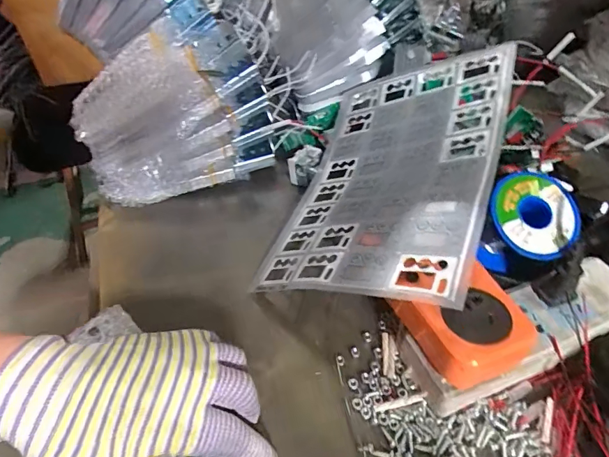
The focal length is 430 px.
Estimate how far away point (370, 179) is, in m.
0.36
